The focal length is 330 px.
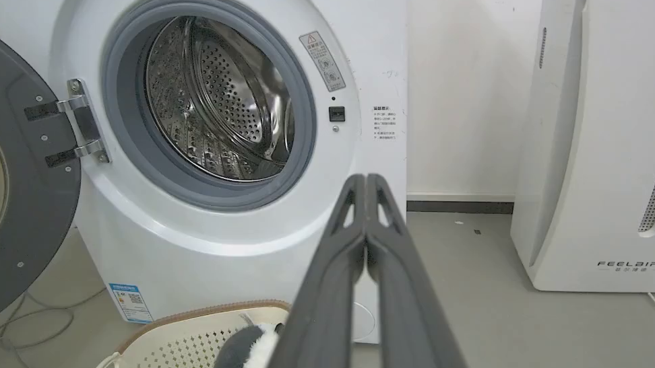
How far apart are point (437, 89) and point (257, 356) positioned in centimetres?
75.3

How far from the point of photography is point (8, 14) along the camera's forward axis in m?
0.49

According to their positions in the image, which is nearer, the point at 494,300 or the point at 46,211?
the point at 46,211

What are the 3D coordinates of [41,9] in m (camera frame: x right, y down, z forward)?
(-0.404, -0.247, 0.475)

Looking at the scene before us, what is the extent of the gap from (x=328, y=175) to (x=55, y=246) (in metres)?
0.44

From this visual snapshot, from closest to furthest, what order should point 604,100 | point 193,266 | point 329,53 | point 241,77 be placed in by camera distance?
point 329,53, point 604,100, point 193,266, point 241,77

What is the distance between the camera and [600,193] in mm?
562

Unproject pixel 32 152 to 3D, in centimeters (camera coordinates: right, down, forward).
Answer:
(-41.9, -4.6, 49.8)

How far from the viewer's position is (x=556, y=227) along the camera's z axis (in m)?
0.63

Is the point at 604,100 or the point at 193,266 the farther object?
the point at 193,266

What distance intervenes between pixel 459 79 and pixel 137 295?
2.982ft

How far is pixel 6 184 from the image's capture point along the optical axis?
1.579ft

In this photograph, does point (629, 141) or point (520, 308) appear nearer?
point (629, 141)

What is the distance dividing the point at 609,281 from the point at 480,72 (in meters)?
0.58

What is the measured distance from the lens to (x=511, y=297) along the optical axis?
0.73m

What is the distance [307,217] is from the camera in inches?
21.78

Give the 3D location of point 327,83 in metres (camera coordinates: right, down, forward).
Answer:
(0.001, -0.138, 0.444)

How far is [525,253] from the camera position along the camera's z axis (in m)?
0.77

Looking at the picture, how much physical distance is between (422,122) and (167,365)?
0.81 m

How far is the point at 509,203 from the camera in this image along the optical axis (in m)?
0.98

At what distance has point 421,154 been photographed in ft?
3.19

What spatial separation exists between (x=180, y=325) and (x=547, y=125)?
2.543 feet

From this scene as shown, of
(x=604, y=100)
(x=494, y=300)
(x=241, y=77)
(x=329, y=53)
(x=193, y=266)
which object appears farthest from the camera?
(x=241, y=77)
